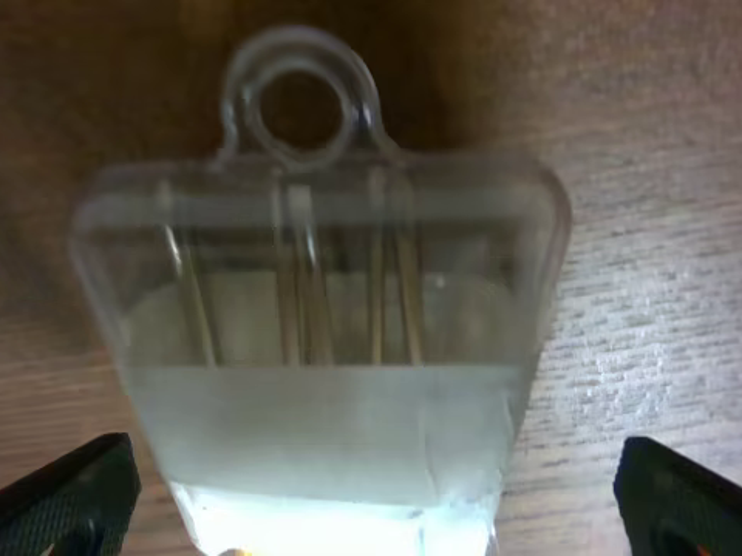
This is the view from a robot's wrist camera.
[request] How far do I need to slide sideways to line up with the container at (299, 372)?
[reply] 1.0 centimetres left
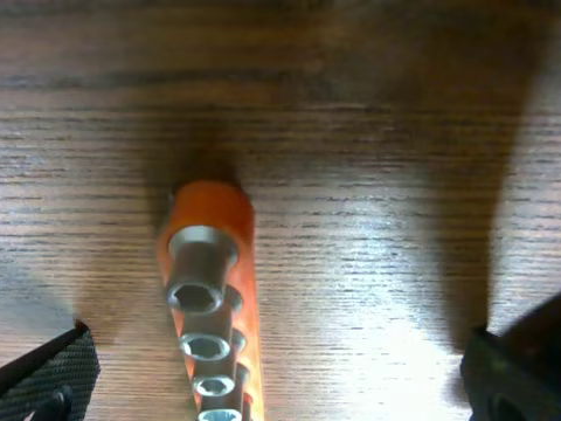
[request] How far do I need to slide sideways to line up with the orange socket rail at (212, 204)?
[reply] 1.0 centimetres left
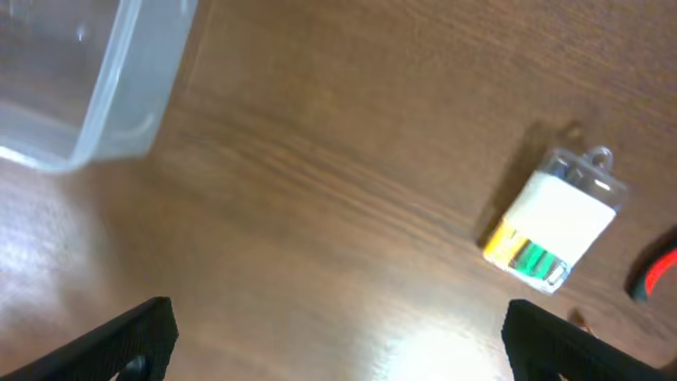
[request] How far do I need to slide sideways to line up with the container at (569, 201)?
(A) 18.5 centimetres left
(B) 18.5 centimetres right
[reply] B
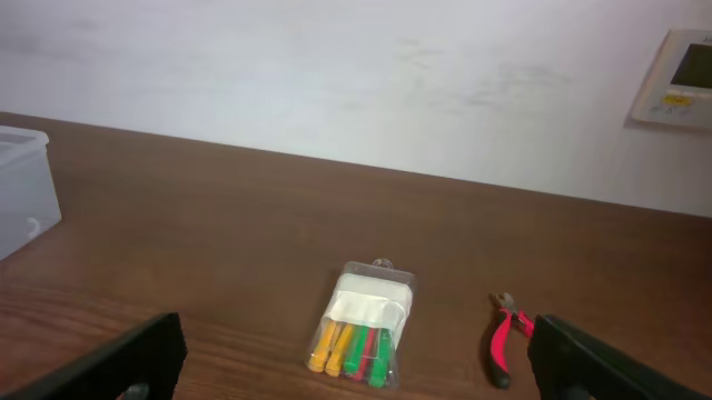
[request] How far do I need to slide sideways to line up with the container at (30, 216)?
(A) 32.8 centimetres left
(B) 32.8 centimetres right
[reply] A
